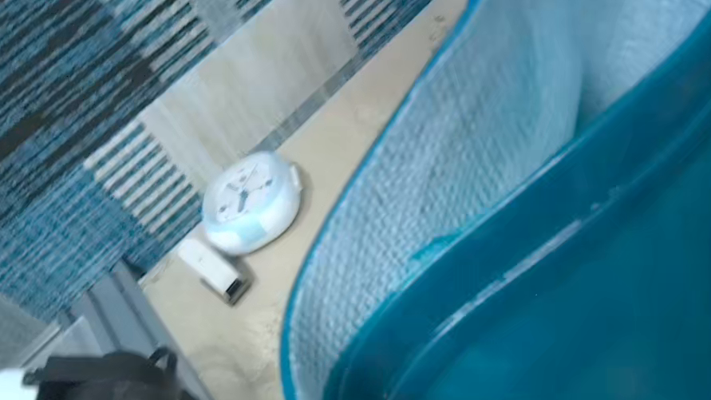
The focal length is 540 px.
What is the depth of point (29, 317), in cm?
57.4
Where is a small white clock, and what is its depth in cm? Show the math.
Pixel: (251, 202)
Edge pixels: (203, 230), (299, 175)
Size in the image = √((299 - 203)² + (230 - 175)²) = 111 px
Physical size ≈ 10.3 cm
Depth = focal length · physical size / size in the image = 540 · 10.3 / 111 = 50.1 cm
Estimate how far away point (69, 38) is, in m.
0.489
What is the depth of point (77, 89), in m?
0.509
